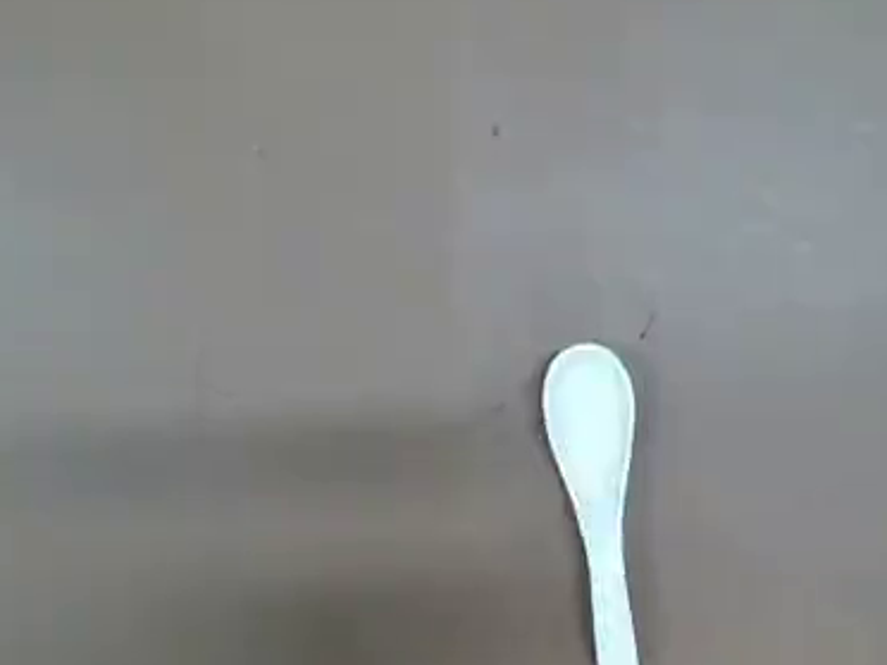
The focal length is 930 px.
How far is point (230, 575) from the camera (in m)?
0.39
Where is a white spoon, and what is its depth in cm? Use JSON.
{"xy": [587, 387], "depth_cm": 35.6}
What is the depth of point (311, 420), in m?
0.38
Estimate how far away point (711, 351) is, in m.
0.37
